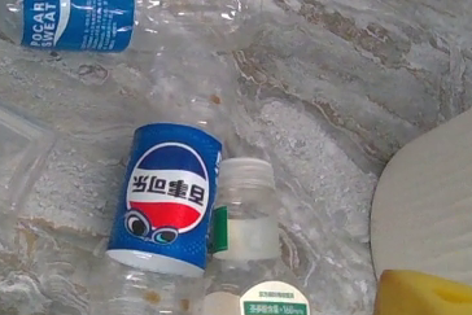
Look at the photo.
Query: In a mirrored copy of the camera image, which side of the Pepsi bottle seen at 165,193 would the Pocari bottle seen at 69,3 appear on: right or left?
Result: Right
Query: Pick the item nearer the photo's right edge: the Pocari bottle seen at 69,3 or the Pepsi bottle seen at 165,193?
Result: The Pepsi bottle
